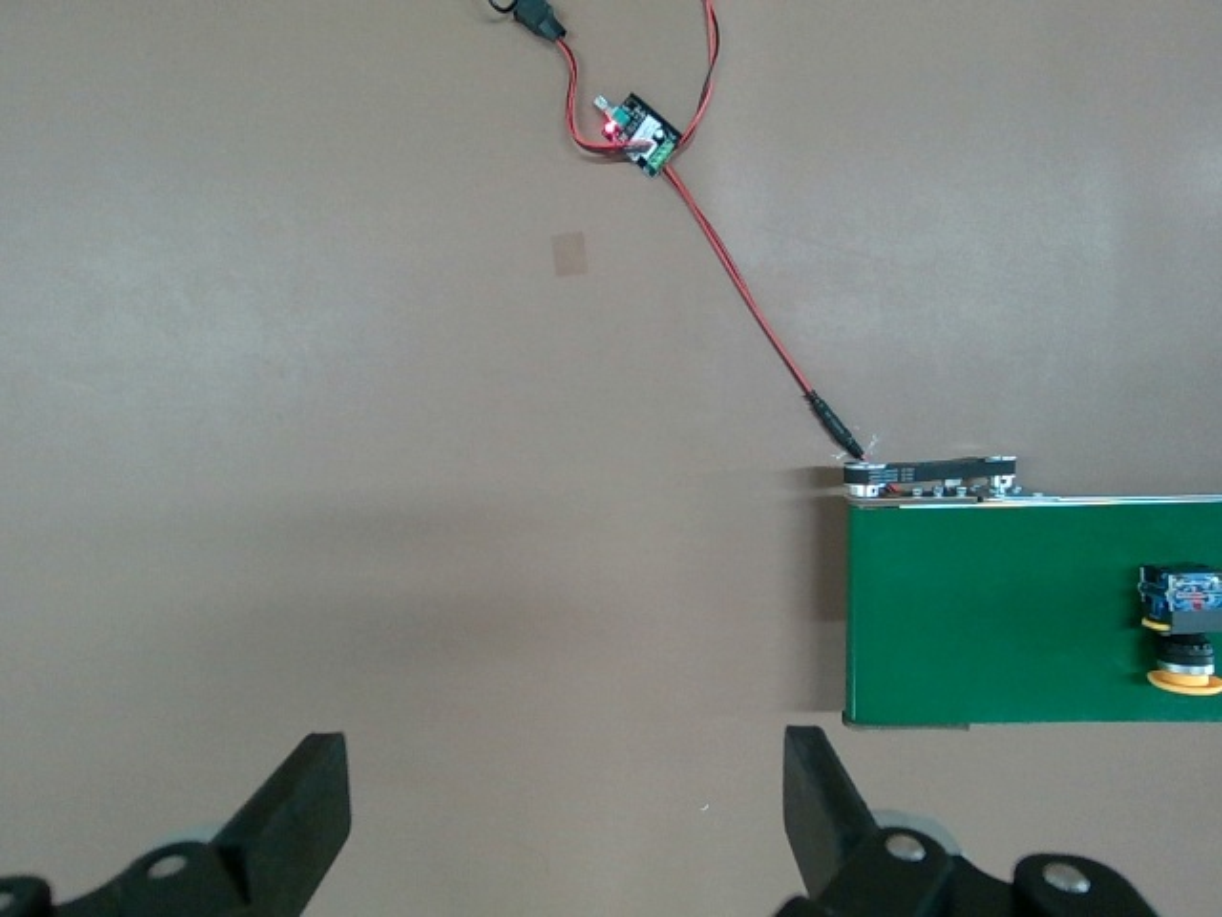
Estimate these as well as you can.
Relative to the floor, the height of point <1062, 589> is 0.071 meters.
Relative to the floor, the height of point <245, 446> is 0.000 meters.
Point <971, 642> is 0.071 meters above the floor.
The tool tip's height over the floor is 0.394 meters.
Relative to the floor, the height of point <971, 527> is 0.070 meters.
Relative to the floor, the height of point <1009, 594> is 0.071 meters.
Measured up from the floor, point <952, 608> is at 0.070 meters.
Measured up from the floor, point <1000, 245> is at 0.000 meters.
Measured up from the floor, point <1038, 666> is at 0.072 meters.
